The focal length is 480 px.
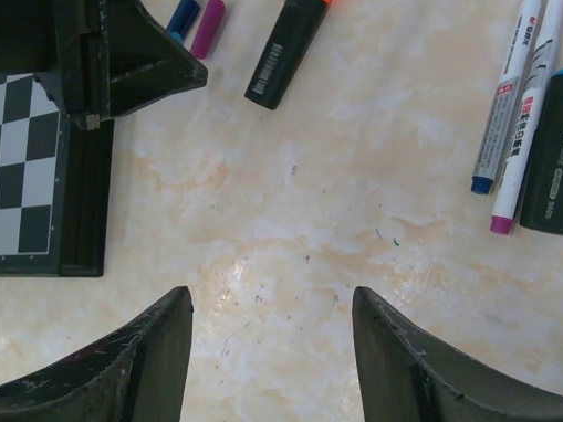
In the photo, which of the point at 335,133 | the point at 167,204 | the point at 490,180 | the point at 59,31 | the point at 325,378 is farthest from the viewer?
the point at 167,204

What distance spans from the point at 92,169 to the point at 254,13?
6.52 inches

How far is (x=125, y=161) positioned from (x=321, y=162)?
6.52 inches

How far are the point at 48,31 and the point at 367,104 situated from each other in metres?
0.171

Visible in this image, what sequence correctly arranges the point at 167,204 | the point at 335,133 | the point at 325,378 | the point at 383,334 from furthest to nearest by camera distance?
the point at 167,204 → the point at 335,133 → the point at 325,378 → the point at 383,334

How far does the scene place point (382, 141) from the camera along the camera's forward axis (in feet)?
0.907

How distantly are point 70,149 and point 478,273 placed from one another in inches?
11.24

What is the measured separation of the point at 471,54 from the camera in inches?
10.25

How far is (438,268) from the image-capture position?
0.818 ft

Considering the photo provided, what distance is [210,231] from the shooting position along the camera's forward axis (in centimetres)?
32.4

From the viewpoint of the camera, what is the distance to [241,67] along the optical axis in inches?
13.16

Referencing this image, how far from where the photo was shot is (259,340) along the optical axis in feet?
0.958

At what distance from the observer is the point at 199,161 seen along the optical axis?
338 millimetres

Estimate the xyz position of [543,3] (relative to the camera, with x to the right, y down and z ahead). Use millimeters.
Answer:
(134, -106, 245)

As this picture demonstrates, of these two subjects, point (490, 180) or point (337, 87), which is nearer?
point (490, 180)

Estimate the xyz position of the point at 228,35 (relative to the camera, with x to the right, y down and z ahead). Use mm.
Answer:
(-38, -124, 344)

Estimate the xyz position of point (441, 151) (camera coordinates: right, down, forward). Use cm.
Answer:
(8.7, -3.2, 25.9)

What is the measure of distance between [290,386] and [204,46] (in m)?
0.239

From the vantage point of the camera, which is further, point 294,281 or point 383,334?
point 294,281

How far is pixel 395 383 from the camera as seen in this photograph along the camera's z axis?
0.095 meters

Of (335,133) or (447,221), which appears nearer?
(447,221)

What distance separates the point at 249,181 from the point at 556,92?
0.179m

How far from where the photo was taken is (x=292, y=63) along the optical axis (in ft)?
0.998
